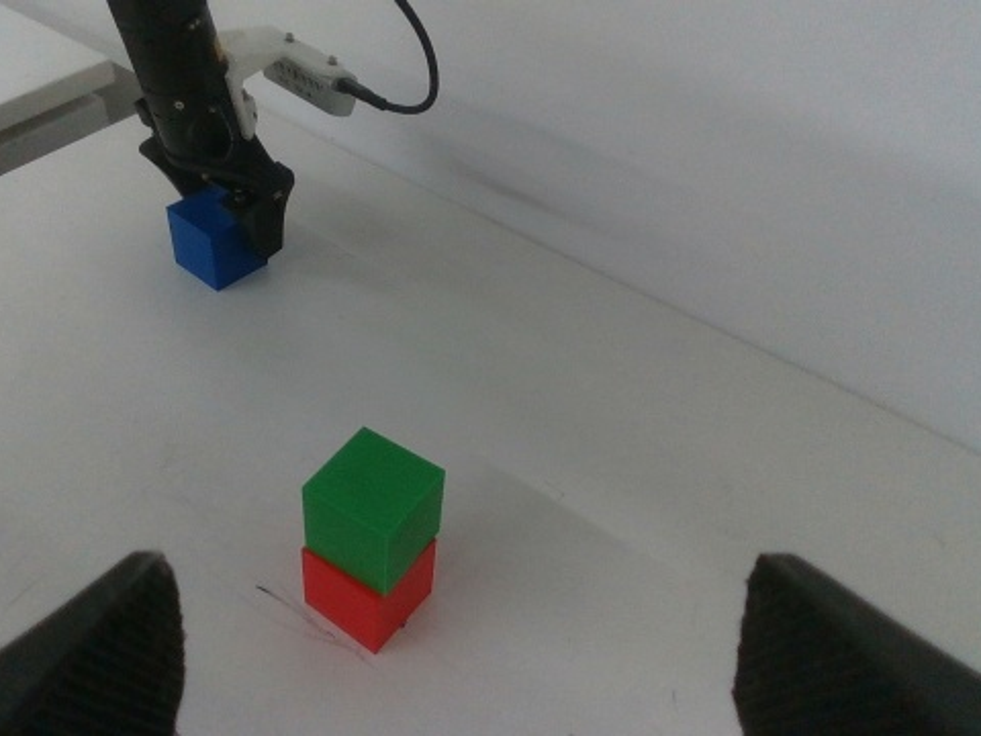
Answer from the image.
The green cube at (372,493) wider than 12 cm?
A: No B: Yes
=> A
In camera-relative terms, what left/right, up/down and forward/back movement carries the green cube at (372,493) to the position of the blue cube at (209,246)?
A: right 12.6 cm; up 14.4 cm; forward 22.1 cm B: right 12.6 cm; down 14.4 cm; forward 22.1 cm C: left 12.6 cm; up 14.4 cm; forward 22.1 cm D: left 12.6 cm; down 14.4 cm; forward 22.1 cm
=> C
